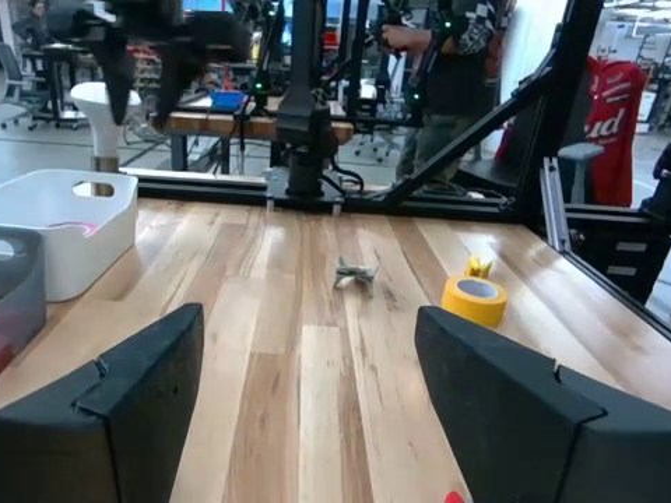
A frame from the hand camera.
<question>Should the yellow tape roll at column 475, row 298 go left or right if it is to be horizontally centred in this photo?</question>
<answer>left</answer>
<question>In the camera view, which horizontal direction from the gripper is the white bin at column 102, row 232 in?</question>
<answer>left</answer>
